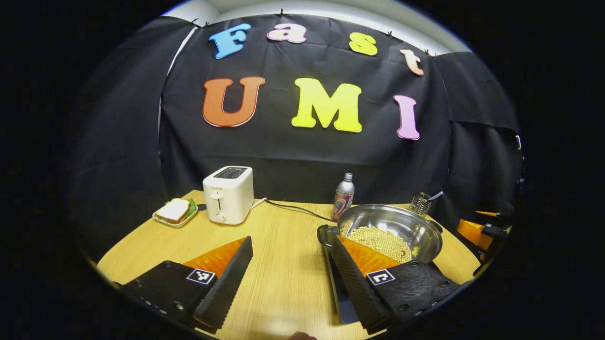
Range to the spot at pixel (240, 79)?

58.2 centimeters

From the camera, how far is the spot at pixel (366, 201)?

76.8 centimeters

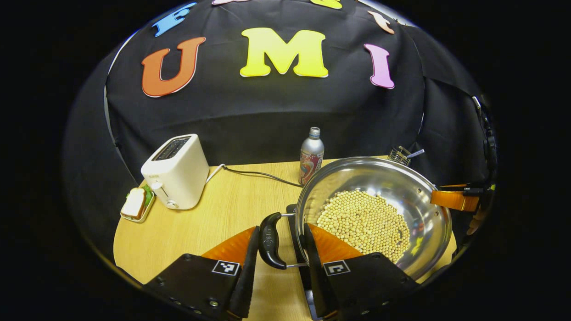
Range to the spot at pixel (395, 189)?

21.5 centimeters

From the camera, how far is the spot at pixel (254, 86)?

46.5 centimeters

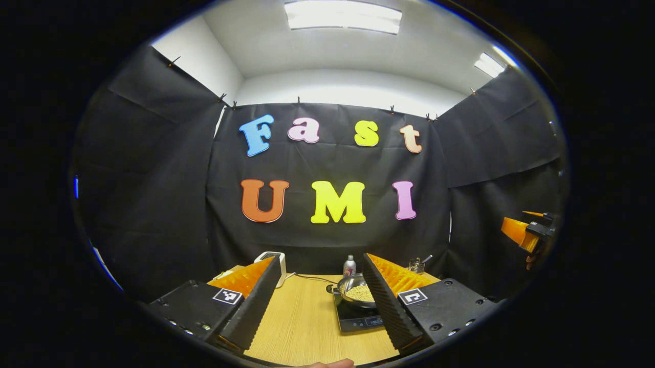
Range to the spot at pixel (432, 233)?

90.5 centimeters

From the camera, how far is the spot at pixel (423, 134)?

118.0 centimeters

